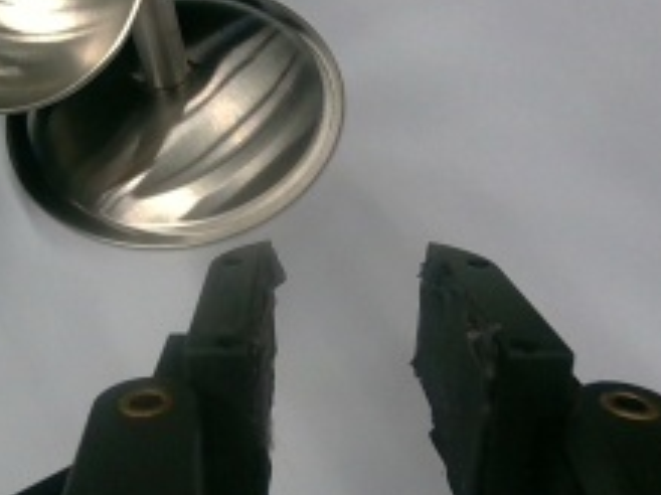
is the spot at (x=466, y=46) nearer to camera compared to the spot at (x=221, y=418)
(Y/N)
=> N
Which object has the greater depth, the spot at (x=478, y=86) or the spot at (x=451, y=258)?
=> the spot at (x=478, y=86)
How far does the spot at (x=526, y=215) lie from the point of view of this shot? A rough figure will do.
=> 0.27m
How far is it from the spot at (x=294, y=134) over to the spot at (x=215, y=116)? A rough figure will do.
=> 0.04m
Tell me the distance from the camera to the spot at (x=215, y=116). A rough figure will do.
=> 0.28m
